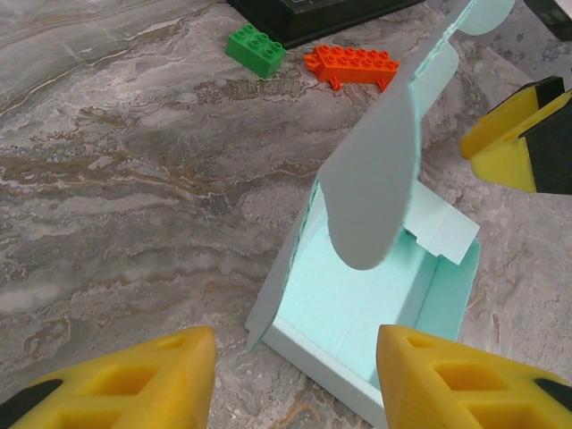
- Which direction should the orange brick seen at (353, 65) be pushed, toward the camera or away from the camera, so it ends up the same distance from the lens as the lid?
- toward the camera
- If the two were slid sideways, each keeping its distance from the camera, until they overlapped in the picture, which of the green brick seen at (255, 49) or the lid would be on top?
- the lid
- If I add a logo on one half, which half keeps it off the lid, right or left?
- left
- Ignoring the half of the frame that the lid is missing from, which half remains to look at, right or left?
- right
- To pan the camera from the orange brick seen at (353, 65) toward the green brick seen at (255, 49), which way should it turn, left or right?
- left
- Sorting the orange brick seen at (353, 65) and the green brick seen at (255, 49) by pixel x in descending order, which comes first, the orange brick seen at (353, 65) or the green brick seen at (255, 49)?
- the orange brick
